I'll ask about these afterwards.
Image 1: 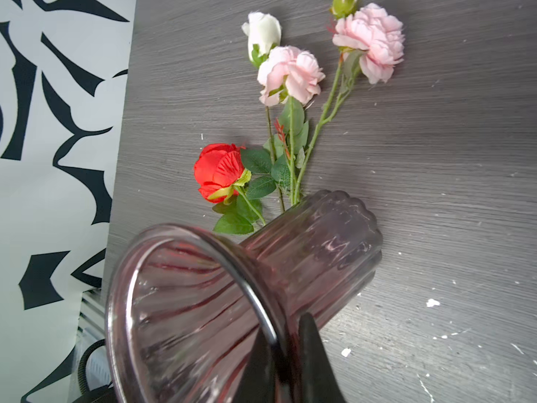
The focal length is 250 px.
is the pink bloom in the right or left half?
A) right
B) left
A) right
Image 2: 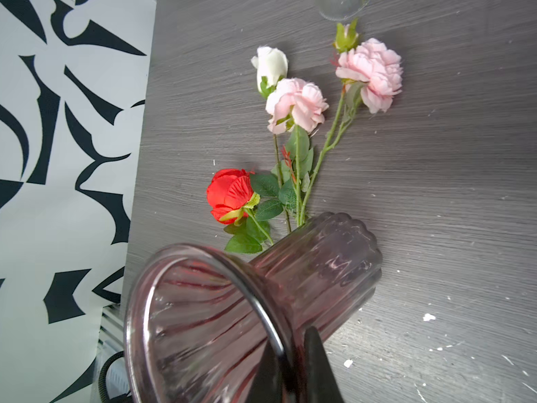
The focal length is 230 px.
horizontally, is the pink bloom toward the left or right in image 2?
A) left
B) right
B) right
